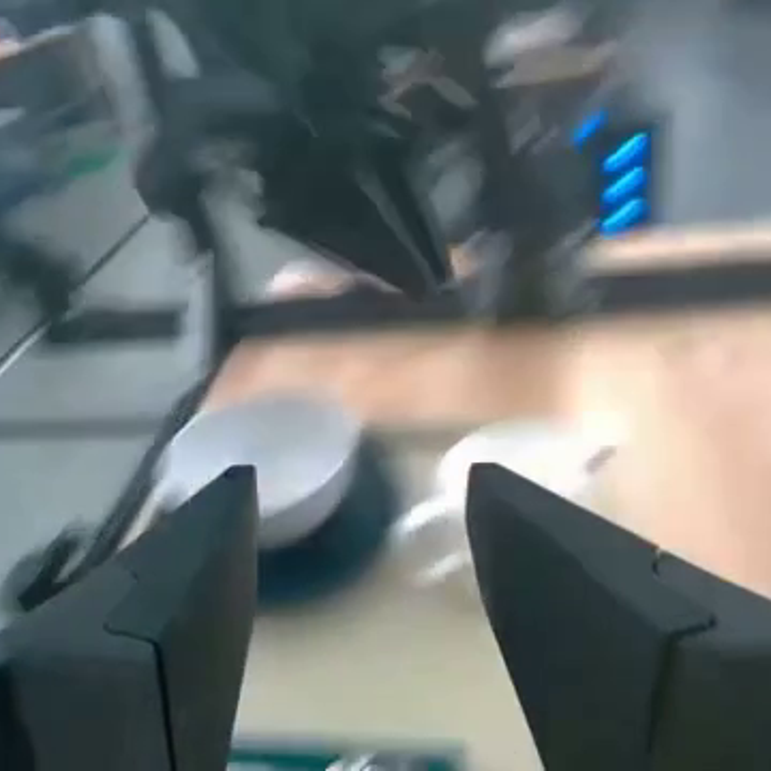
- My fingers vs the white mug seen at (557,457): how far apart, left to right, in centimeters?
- 15 cm right
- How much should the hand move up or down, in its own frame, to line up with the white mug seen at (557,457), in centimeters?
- 15 cm down
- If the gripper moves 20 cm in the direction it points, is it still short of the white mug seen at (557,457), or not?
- Yes
